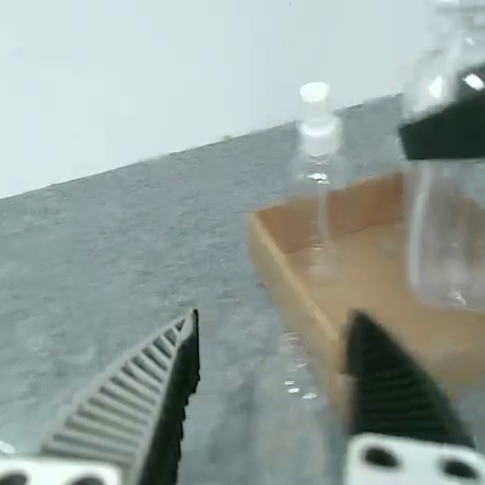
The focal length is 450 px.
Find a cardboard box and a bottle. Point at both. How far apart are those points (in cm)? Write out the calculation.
Cardboard box: pixel (464, 348), depth ≈ 24.6 cm
Bottle: pixel (317, 167), depth ≈ 28.2 cm
Offset across the image ≈ 12.7 cm
Depth offset = 28.2 - 24.6 = 3.6 cm
Total distance = √(offset across the image² + depth offset²) = √(12.7² + 3.6²) = 13.2 cm
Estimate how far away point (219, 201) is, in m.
0.45
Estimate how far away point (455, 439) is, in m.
0.08
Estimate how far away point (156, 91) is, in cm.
48.4
